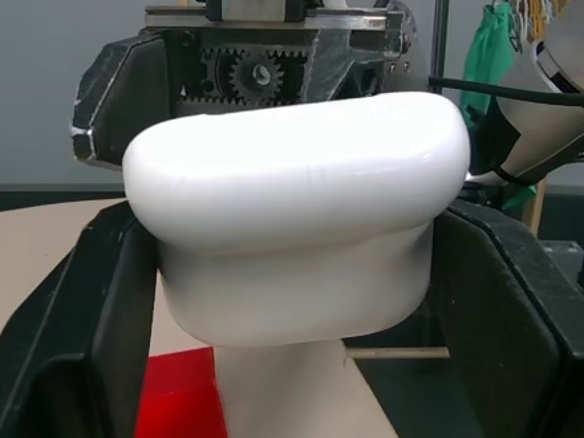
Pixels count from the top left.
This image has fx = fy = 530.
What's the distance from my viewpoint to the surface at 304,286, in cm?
approx. 9.0 centimetres
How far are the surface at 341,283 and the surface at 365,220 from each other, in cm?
approx. 1.5 centimetres
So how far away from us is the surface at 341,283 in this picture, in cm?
approx. 9.1 centimetres
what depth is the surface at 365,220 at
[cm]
approx. 8.1 centimetres
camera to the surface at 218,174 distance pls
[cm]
approx. 7.2 centimetres
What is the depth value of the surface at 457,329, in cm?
approx. 8.7 centimetres
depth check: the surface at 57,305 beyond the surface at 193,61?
no
